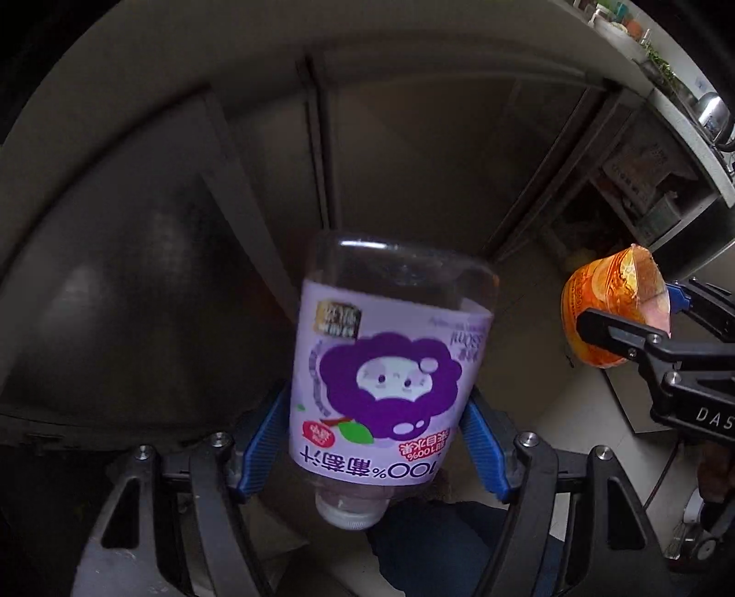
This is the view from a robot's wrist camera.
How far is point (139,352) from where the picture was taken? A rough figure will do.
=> 17cm
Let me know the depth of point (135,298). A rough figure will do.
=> 13cm
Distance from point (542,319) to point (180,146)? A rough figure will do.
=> 92cm
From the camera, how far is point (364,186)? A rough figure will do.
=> 19cm
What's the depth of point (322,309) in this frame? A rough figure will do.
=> 8cm
